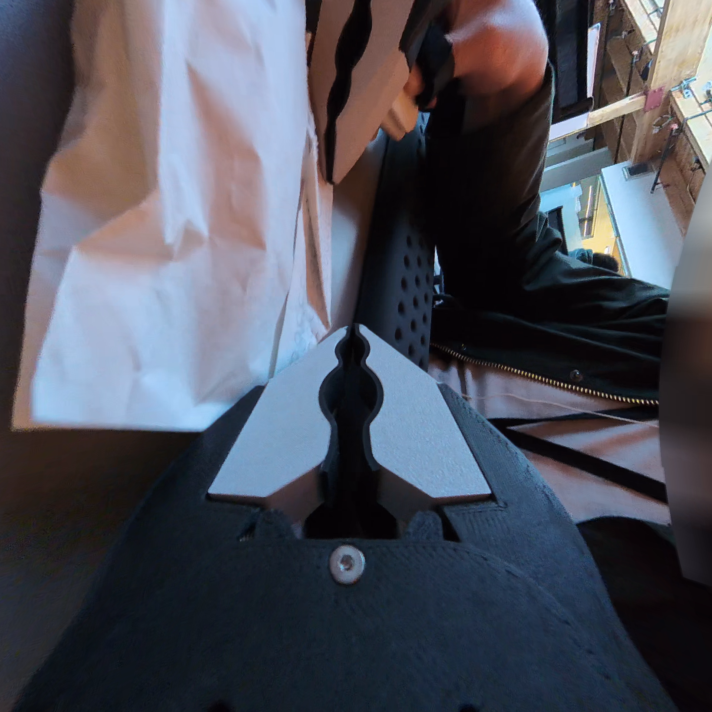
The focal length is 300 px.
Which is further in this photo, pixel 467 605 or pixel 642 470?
pixel 642 470

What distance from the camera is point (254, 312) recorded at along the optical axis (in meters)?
0.099

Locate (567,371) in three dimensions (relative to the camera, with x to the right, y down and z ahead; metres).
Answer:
(0.225, 0.016, 0.318)

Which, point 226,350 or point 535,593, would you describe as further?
point 226,350

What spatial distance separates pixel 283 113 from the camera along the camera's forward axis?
0.105 m

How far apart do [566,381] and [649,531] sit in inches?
5.35

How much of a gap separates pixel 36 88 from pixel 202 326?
6.8cm

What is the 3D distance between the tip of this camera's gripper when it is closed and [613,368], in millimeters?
309

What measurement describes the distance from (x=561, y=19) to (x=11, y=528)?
3.809 ft

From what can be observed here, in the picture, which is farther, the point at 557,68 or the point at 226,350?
the point at 557,68

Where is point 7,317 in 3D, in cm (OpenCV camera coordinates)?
(-7.7, -0.9, 6.6)

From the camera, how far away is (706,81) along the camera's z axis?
4.095m

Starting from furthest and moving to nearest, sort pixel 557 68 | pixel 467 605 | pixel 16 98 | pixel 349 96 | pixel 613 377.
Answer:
pixel 557 68, pixel 613 377, pixel 349 96, pixel 16 98, pixel 467 605

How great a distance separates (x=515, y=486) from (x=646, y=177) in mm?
7269

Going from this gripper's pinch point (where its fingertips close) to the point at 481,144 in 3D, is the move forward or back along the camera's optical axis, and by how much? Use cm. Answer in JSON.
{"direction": "forward", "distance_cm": 9.7}

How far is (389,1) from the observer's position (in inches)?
5.67

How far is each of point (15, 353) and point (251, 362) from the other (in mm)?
53

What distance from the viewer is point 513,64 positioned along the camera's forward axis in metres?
0.194

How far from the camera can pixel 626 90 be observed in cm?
468.6

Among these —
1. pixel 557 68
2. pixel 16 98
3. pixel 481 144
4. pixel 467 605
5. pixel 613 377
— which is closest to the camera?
pixel 467 605

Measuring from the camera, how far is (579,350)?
0.320 meters

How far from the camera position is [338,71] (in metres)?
0.160

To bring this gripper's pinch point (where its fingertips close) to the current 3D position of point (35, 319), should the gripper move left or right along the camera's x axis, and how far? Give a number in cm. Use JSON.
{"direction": "left", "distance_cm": 5.5}

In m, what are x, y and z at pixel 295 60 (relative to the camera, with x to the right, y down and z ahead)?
(-0.022, -0.110, 0.111)

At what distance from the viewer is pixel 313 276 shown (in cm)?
15.8

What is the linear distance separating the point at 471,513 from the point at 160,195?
0.095m

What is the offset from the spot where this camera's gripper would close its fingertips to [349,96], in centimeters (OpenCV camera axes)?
(-0.3, -12.0, 0.2)
